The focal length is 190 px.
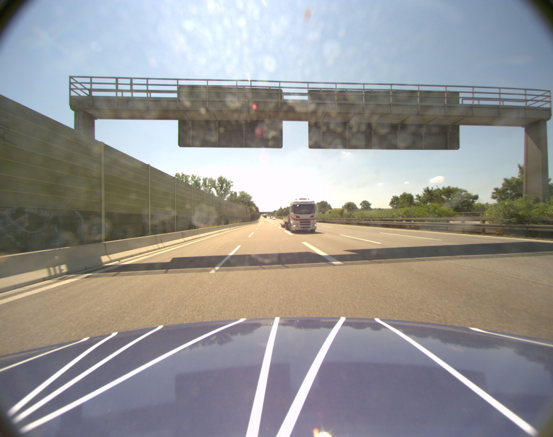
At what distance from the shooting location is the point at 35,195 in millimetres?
7083

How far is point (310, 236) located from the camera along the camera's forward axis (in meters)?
17.2

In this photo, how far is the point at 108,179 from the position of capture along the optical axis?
1036 centimetres

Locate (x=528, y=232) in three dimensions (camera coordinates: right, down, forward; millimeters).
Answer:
(13504, 613, 10441)

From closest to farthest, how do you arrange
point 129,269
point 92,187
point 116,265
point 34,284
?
point 34,284, point 129,269, point 116,265, point 92,187

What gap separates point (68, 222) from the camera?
826 cm

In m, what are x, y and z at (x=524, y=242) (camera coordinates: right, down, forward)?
(12.59, 1.12, 9.92)

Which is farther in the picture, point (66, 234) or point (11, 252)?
point (66, 234)

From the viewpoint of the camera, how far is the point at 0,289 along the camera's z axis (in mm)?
4688

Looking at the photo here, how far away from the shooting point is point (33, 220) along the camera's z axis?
700cm

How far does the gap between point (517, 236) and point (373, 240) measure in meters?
7.82

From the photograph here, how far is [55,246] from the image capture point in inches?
305

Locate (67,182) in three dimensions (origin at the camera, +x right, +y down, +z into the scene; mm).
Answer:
(-8875, -1611, 8196)

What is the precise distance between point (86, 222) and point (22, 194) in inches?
101

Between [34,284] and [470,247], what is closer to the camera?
[34,284]

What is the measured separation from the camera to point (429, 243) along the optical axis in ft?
35.3

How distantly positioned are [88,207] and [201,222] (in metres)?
15.7

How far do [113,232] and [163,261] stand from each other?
4790 millimetres

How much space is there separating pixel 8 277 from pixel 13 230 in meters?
2.74

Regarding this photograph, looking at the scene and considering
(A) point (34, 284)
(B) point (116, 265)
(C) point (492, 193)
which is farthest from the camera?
(C) point (492, 193)

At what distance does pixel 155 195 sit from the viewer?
1476cm

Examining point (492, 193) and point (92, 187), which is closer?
point (92, 187)

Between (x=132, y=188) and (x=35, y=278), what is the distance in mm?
8067
